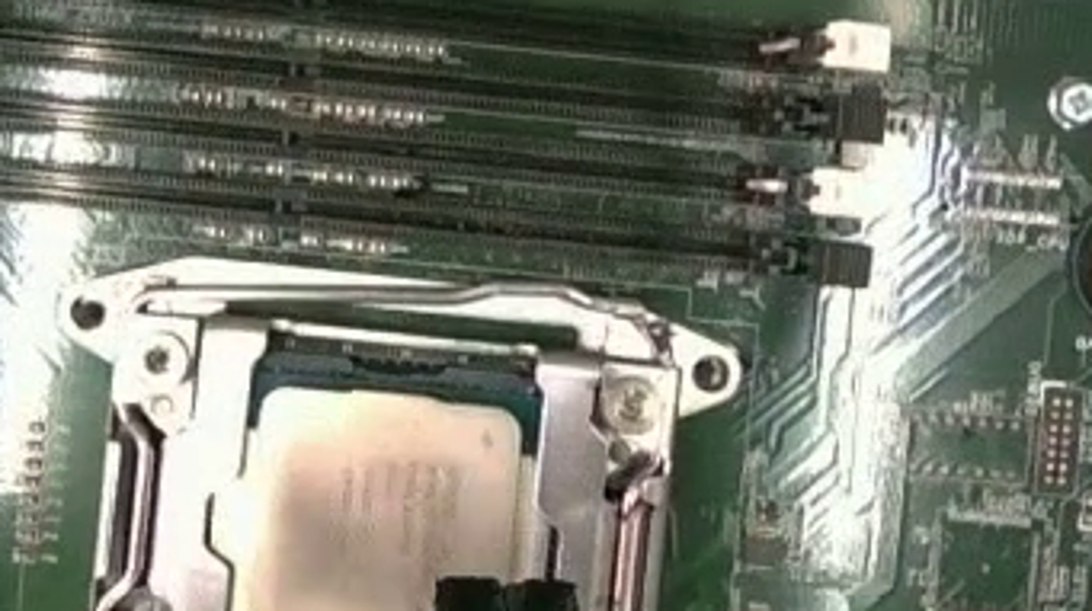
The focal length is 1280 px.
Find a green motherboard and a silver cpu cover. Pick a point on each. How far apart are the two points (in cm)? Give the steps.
Green motherboard: pixel (1010, 254), depth ≈ 19.4 cm
Silver cpu cover: pixel (283, 516), depth ≈ 18.4 cm
Offset across the image ≈ 11.6 cm
Depth offset = 19.4 - 18.4 = 1.0 cm
Straight-line distance = sqrt(offset across the image^2 + depth offset^2) = sqrt(11.6^2 + 1.0^2) = 11.6 cm
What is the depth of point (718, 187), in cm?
19.0
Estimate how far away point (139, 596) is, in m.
0.187
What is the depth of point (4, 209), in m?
0.191
